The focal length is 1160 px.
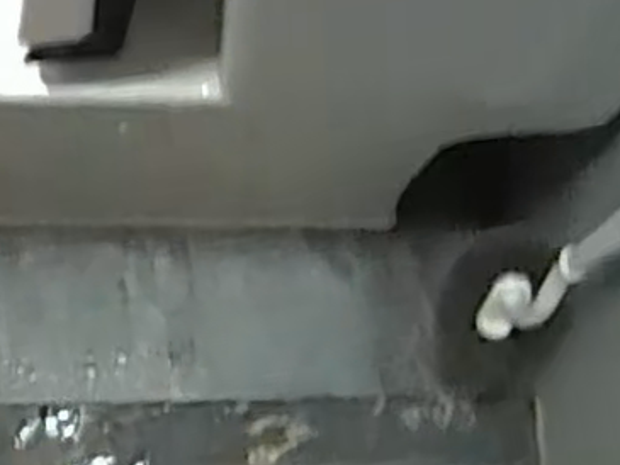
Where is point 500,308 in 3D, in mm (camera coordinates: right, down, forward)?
(112, 45, 697)

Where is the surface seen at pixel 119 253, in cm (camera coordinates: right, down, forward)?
(-14.0, 1.5, 84.2)

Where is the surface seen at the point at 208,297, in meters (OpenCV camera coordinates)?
(-0.074, 0.048, 0.837)

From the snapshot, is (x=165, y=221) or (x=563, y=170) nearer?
(x=563, y=170)

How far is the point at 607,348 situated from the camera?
0.791 meters

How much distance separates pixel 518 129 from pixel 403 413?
253 mm

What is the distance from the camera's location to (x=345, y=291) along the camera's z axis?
0.829m

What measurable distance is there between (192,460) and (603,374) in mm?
283

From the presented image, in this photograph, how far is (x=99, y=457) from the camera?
0.776 m

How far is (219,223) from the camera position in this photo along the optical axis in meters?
0.854

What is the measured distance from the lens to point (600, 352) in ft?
2.595

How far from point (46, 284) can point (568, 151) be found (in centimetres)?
37.6

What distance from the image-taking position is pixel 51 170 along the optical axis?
0.823m

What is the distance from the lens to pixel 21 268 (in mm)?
836

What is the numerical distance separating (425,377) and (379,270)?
0.268 feet

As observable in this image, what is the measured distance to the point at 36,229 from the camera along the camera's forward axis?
84.5 centimetres

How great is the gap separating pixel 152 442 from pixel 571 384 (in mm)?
287

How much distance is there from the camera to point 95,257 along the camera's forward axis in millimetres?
841

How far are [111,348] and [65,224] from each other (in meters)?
0.099

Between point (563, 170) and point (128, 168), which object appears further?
point (128, 168)
